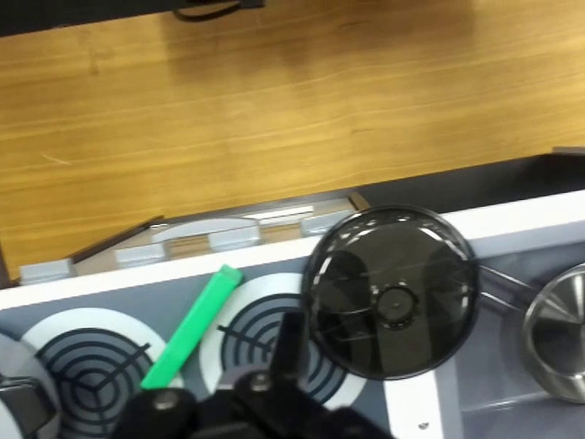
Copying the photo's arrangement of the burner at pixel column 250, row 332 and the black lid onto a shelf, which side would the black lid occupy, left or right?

Right

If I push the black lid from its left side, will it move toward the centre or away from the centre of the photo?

Away from the centre

